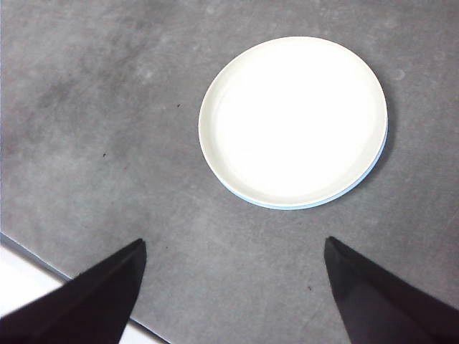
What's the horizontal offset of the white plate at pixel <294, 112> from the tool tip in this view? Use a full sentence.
Measured sideways from the fingers, the position of the white plate at pixel <294, 112> is 7.1 cm to the right.
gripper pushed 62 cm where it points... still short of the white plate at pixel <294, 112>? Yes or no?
No
